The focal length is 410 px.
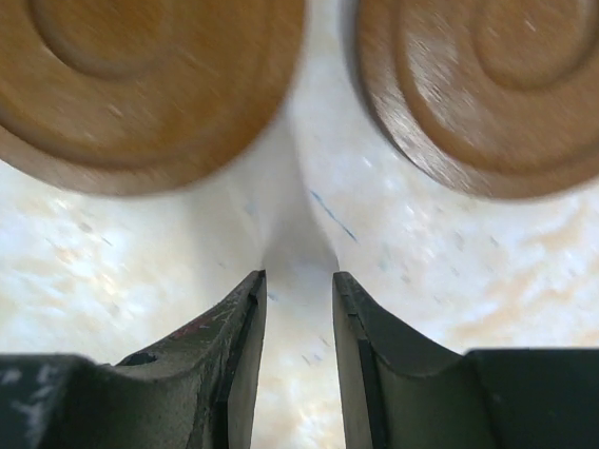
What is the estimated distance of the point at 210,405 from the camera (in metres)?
0.066

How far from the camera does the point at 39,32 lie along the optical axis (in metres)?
0.112

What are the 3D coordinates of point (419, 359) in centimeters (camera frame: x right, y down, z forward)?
(2.1, 2.3, 7.1)

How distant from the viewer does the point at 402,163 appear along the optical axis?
0.458 ft

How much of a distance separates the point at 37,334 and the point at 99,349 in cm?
2.3

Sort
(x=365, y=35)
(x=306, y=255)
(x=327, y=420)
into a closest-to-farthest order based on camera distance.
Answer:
1. (x=365, y=35)
2. (x=306, y=255)
3. (x=327, y=420)

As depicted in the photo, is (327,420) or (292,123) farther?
(327,420)

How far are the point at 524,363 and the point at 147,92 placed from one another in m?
0.117

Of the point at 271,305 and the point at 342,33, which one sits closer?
the point at 342,33

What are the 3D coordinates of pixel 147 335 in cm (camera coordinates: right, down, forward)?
(-5.9, 4.3, 16.0)

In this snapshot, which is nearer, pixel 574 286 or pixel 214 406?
pixel 214 406

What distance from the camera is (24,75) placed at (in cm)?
11.5

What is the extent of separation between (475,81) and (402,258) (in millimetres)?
66

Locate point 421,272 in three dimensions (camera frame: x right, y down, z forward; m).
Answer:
(0.046, 0.018, 0.156)

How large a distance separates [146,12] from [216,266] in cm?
8.3

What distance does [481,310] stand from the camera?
0.539ft

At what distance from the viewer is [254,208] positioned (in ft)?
0.469

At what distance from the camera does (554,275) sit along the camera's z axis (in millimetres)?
160

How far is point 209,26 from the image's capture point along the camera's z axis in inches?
4.47

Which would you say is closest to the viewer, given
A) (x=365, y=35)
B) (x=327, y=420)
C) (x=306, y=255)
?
(x=365, y=35)

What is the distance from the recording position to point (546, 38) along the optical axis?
0.120 metres

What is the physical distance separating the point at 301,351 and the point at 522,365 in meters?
0.141

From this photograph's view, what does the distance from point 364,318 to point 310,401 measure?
9.8 cm
